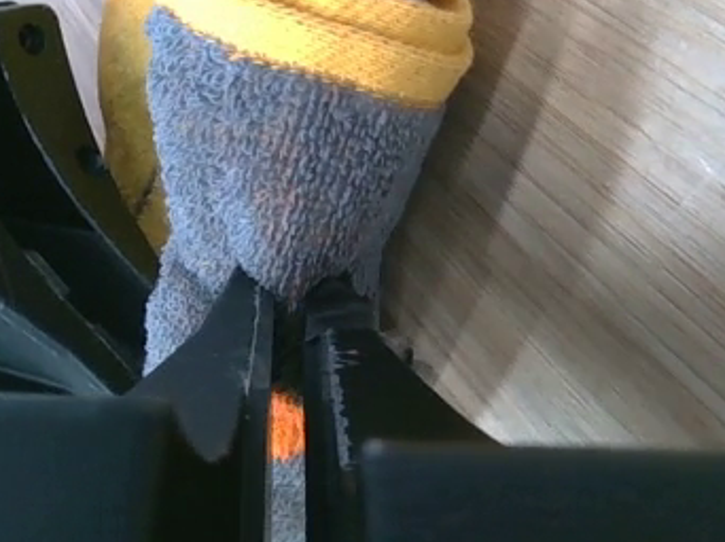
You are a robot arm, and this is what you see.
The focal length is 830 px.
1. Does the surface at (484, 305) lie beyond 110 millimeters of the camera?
Yes
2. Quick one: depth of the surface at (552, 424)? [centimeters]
13.8 centimeters
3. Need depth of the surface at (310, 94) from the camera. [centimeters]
11.0 centimeters
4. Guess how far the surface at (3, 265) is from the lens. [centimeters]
17.0 centimeters
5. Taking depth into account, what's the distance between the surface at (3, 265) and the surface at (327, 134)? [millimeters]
93 millimeters
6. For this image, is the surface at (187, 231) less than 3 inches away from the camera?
No
